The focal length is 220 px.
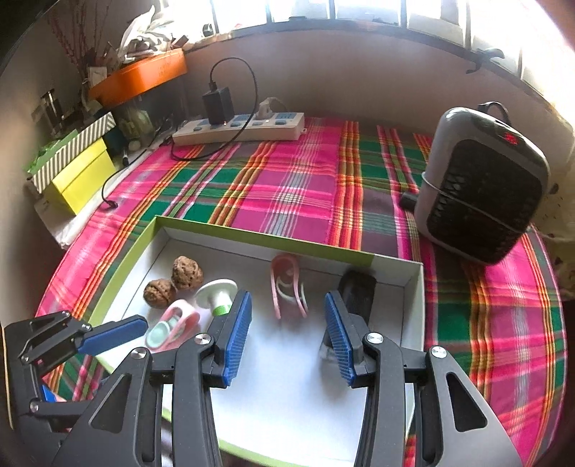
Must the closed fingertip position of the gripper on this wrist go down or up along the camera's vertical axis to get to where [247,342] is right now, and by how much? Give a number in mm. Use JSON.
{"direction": "down", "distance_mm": 37}

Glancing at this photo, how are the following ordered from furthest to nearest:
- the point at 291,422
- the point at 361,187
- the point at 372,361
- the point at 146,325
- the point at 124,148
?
the point at 124,148, the point at 361,187, the point at 146,325, the point at 291,422, the point at 372,361

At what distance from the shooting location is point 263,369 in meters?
0.134

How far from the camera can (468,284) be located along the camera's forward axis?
0.151m

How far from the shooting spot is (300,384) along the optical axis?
0.411 feet

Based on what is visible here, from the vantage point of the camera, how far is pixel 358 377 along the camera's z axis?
6.3cm

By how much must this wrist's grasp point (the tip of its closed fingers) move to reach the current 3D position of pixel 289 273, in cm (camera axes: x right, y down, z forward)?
(0.2, -1.2, 3.2)

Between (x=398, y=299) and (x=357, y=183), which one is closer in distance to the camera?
(x=398, y=299)

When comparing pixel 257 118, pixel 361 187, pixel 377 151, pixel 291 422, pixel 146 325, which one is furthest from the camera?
pixel 257 118

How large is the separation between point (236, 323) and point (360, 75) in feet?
1.497

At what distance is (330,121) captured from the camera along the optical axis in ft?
1.243

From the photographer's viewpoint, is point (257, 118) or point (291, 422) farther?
point (257, 118)

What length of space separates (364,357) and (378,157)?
29.5 centimetres

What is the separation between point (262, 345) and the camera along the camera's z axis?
145 millimetres

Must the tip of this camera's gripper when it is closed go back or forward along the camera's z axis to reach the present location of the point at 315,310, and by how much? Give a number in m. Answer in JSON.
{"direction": "forward", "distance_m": 0.029}

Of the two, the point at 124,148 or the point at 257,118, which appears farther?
the point at 124,148

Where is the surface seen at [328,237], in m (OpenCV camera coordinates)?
(0.039, -0.003, 0.201)

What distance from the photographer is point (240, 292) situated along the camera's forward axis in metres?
0.114

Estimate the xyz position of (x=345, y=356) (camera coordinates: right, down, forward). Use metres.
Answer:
(0.023, 0.044, 0.073)

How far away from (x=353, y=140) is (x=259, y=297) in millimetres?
290

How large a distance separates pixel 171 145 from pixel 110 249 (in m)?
0.275

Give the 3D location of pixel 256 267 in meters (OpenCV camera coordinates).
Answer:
(-0.025, 0.022, 0.185)

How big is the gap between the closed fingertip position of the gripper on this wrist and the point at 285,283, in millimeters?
30

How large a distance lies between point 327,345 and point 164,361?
0.312ft

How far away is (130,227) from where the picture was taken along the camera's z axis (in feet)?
0.784

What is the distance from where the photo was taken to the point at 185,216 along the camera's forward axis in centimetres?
23.6

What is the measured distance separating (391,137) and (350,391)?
0.385 meters
